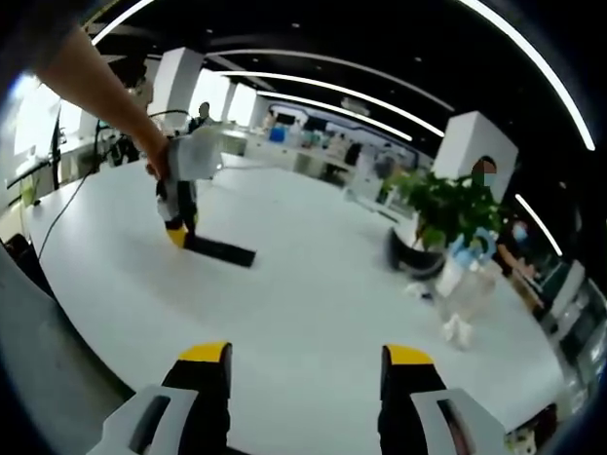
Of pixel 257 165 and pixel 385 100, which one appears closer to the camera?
pixel 257 165

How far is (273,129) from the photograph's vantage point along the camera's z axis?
10.010ft

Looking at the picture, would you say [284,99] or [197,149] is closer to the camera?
[197,149]

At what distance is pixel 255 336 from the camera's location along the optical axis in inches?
8.64

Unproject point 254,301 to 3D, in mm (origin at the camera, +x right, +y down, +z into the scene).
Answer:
(-69, 103, 271)

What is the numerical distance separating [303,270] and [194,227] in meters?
0.22

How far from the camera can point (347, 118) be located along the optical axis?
4604 mm

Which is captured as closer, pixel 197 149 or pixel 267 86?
pixel 197 149

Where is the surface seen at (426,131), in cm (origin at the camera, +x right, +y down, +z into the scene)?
(310.5, -255.2, 419.2)

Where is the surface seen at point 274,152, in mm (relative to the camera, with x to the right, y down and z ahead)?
(-384, -1001, 2595)

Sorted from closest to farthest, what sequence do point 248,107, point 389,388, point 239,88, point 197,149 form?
point 389,388
point 197,149
point 239,88
point 248,107

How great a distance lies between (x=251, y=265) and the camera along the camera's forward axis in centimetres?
33.9

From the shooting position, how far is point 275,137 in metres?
3.08

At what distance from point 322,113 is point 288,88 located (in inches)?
44.88

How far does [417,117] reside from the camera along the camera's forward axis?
11.713 feet

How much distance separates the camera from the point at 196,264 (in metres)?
0.29

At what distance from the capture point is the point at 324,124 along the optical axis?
4.71 metres

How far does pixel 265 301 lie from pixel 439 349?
319mm

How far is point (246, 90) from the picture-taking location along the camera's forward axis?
432.4cm

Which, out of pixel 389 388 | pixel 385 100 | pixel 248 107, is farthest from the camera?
pixel 248 107

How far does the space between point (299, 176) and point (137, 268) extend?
3.108 feet

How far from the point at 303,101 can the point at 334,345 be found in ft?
18.13

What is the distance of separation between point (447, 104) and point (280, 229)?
3686 millimetres
